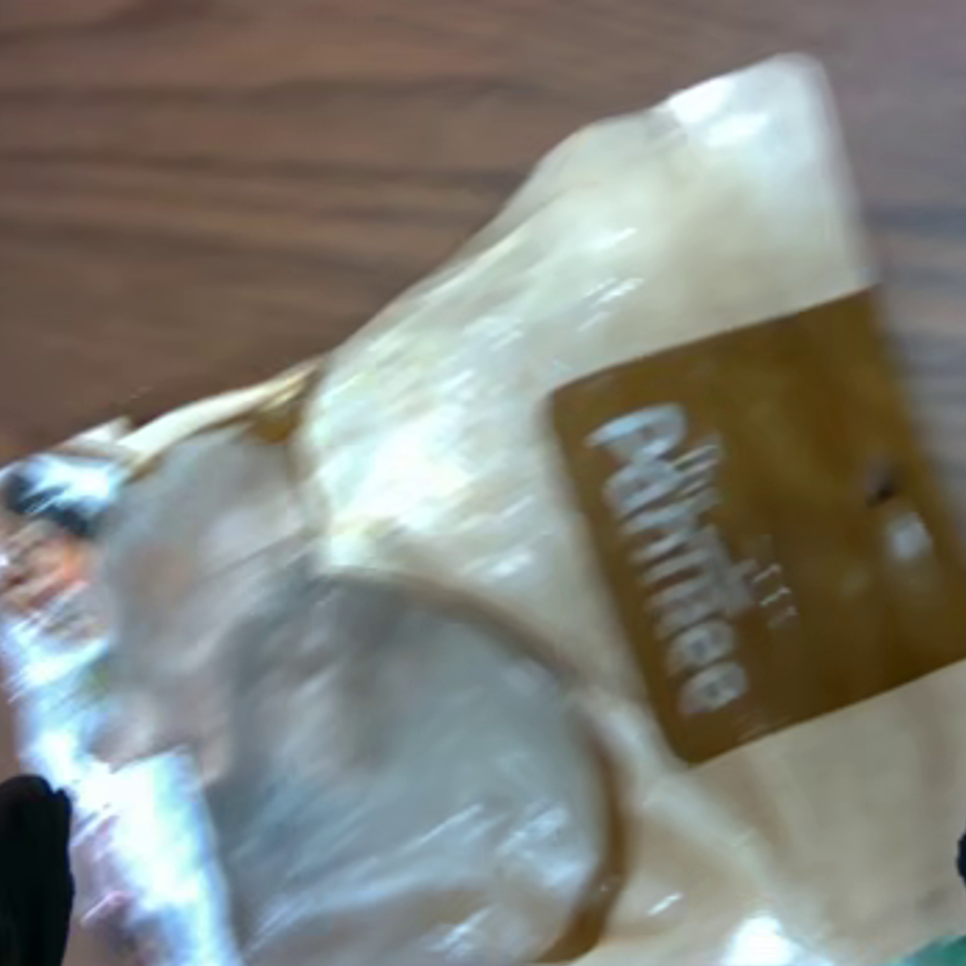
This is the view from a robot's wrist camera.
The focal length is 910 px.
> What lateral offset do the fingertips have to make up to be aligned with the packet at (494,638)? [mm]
9 millimeters left
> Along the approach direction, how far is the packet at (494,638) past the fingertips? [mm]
62 millimeters
